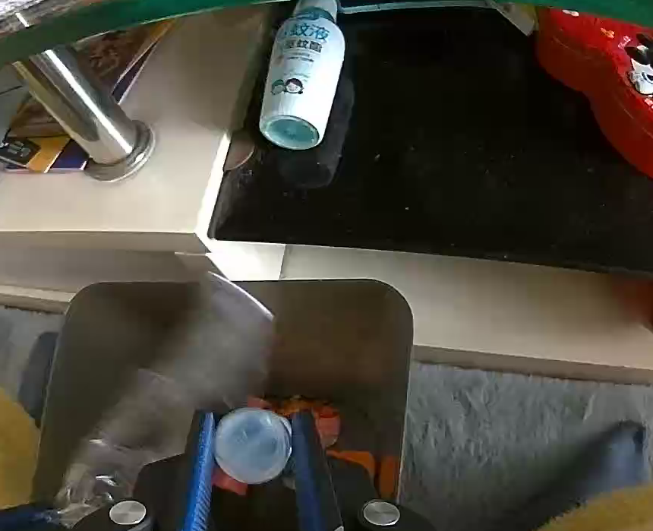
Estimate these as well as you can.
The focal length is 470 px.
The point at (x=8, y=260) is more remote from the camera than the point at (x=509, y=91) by 9 centimetres.
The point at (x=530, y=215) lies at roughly 24 centimetres from the camera.
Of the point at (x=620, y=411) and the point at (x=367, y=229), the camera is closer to the point at (x=367, y=229).
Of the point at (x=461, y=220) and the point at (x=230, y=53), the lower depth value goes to the point at (x=461, y=220).
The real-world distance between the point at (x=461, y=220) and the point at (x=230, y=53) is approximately 21 centimetres.
